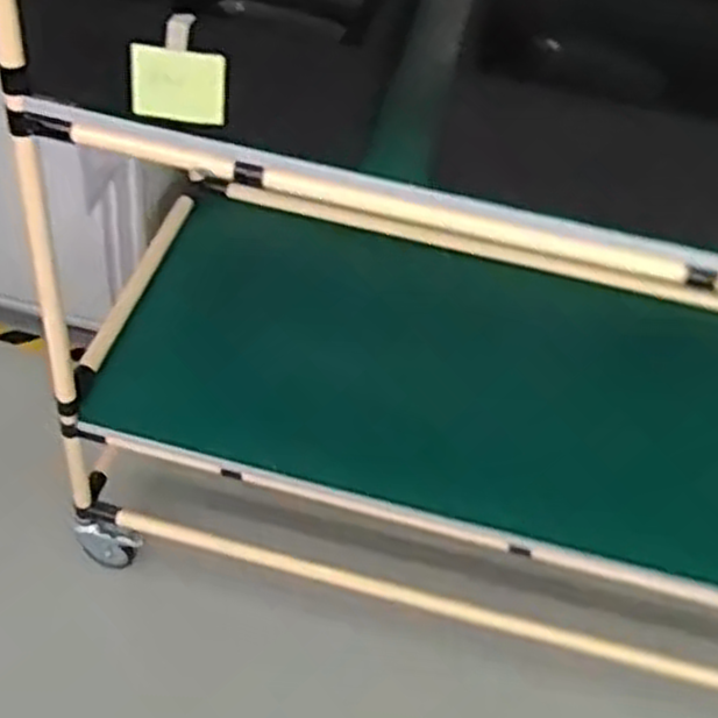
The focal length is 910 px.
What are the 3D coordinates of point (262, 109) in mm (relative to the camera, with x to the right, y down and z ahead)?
(-100, -256, 928)

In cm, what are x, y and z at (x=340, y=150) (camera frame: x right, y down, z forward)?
(-2.0, -21.6, 94.2)

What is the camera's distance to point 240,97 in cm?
92.3

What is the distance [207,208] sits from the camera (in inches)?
68.86

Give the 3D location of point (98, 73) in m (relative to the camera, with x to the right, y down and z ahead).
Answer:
(-0.282, -0.309, 0.969)

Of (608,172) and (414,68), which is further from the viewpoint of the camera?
(414,68)

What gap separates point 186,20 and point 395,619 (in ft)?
5.438

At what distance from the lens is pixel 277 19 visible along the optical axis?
2.928 feet

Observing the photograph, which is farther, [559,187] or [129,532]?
[129,532]

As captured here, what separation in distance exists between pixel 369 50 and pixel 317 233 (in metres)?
0.880

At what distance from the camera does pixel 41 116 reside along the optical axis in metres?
0.993

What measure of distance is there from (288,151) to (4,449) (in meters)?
1.815

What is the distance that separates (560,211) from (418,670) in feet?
5.203

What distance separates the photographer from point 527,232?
0.940m

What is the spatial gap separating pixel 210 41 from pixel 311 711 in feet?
6.188

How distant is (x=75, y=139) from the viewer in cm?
98.6

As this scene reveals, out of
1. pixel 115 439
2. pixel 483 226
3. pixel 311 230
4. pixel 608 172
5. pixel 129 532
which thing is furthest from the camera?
pixel 311 230

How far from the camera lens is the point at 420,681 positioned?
7.230 feet

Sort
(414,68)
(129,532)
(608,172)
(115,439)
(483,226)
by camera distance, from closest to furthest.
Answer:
1. (608,172)
2. (483,226)
3. (414,68)
4. (115,439)
5. (129,532)

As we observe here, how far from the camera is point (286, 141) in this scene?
37.29 inches

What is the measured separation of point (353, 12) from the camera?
3.165 feet

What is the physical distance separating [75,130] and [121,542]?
0.857 meters

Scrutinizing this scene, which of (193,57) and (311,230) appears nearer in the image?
(193,57)
